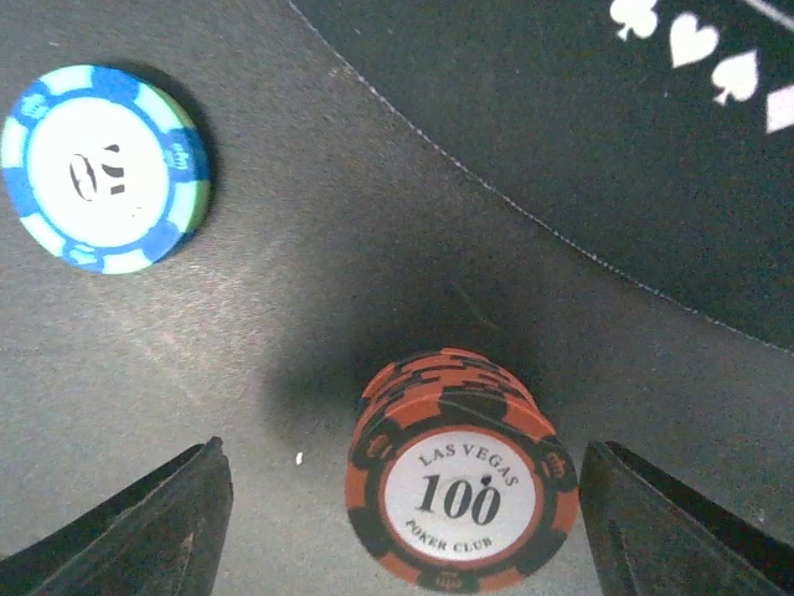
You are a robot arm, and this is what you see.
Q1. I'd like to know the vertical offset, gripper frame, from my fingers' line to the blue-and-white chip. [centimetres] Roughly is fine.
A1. 5 up

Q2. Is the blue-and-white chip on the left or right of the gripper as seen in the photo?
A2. left

